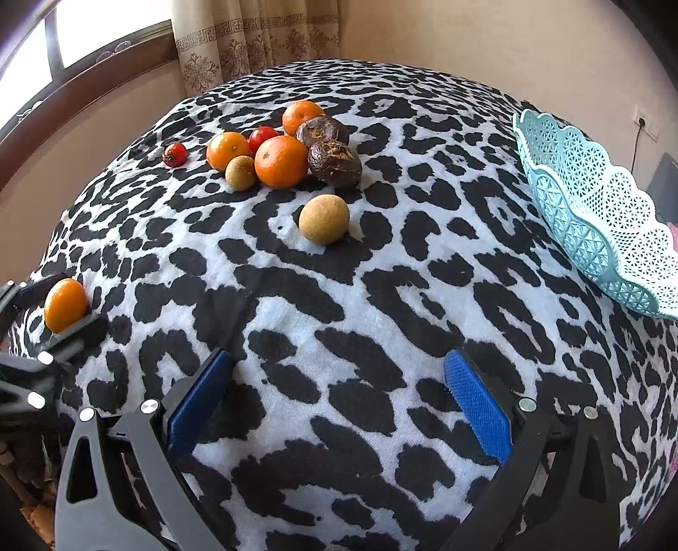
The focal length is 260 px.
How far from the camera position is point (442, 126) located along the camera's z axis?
0.227 meters

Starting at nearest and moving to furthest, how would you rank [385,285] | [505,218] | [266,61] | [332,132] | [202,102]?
[385,285] < [505,218] < [332,132] < [202,102] < [266,61]

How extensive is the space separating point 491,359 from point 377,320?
60 mm

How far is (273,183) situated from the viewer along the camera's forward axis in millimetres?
168

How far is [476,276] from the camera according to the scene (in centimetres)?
13.0

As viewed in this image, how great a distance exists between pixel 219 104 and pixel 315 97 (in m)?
0.129

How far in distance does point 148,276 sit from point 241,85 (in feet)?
1.291

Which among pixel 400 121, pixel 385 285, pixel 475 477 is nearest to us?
pixel 475 477

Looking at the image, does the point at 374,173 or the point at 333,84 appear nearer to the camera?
the point at 374,173

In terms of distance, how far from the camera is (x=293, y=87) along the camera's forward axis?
30.8cm

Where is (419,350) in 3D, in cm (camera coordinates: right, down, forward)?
(3.7, 3.2, 10.9)

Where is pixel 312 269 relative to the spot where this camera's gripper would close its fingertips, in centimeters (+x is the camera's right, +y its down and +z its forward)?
(-1.3, -4.1, 0.7)

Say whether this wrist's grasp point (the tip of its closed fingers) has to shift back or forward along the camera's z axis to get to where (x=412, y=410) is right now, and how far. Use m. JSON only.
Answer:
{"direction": "back", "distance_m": 0.036}

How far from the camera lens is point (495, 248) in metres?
0.140

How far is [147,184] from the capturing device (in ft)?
0.662

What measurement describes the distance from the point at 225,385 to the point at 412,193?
162 mm

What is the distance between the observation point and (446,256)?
13.8 cm

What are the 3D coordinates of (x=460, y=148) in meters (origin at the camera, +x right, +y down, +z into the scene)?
(0.117, -0.121, 0.203)

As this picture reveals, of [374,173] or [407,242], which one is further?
[374,173]

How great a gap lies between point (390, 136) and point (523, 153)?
12.9 cm

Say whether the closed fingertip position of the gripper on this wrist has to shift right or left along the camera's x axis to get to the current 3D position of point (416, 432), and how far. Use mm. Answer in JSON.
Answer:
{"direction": "right", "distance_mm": 31}

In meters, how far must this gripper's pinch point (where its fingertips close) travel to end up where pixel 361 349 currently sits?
0.022

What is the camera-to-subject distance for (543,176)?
103 mm

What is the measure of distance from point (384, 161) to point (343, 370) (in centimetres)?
16.3

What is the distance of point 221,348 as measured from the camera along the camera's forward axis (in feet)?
0.350

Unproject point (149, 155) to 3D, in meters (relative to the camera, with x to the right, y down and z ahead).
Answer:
(-0.223, -0.147, 0.227)

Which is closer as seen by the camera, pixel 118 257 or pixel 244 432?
pixel 244 432
